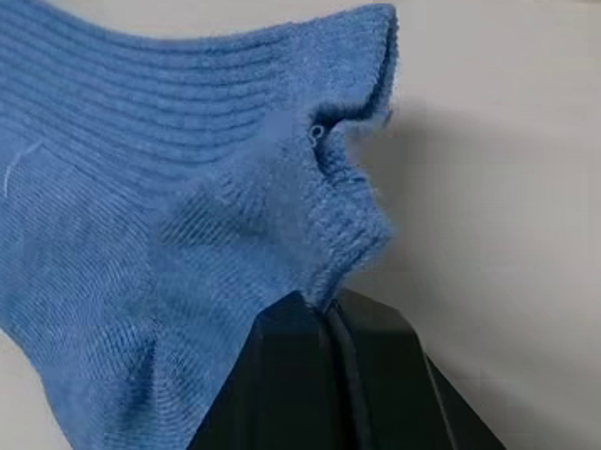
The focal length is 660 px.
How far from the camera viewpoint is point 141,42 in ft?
0.496

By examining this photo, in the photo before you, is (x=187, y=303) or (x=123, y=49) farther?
(x=123, y=49)

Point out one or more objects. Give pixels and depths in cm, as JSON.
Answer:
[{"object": "blue sock", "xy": [116, 212], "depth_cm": 14.0}]

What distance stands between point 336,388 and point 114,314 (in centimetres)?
7.0

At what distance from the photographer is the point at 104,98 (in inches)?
6.09

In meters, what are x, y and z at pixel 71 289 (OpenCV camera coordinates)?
(-0.049, 0.014, 0.139)

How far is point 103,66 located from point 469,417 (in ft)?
0.409

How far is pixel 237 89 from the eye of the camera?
130 millimetres

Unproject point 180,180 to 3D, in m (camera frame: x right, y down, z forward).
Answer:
(-0.025, -0.009, 0.134)

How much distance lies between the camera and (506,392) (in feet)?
0.387

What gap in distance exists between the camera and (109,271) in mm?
135

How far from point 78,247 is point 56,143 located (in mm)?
32

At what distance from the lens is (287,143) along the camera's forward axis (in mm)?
99

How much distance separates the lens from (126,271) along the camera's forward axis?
0.132 metres

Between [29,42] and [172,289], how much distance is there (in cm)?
9.0

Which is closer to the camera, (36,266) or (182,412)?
(182,412)

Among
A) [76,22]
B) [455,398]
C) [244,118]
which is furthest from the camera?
[76,22]

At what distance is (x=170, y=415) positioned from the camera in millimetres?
114
